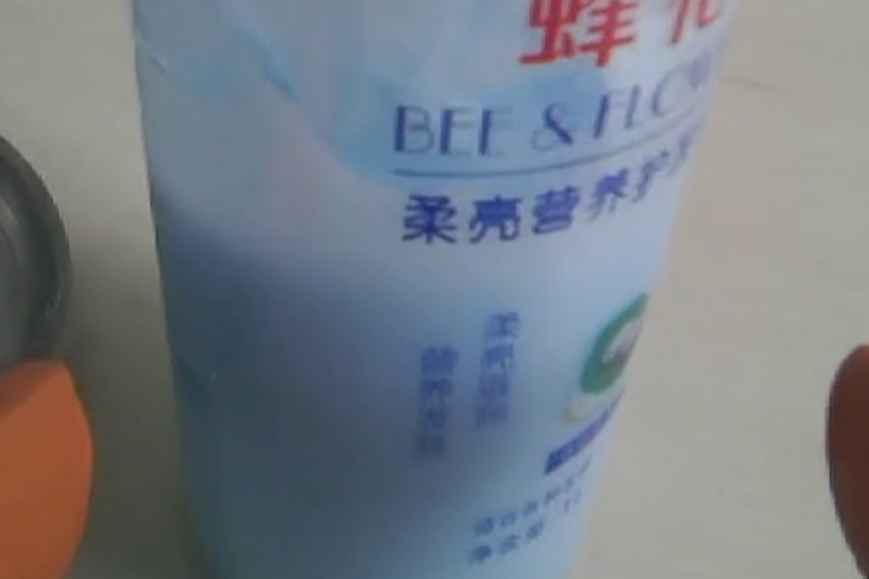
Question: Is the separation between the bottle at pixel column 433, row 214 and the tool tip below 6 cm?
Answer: yes

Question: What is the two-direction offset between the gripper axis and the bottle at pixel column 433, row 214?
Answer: left 0.3 cm, then up 2.5 cm

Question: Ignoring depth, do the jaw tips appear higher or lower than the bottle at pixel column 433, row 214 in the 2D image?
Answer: lower

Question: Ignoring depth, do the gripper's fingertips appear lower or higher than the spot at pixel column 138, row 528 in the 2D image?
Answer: higher

